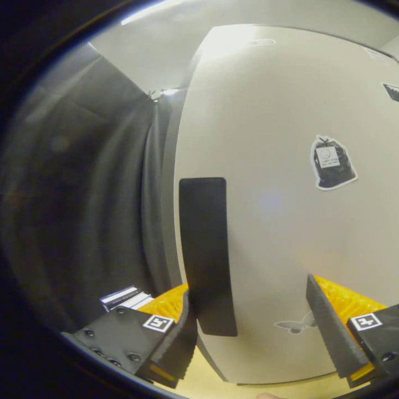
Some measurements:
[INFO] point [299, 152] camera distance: 14.7 cm
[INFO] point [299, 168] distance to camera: 14.5 cm
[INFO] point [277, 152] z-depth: 15.4 cm
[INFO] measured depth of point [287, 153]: 15.1 cm
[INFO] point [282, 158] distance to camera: 15.2 cm
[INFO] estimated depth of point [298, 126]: 15.0 cm
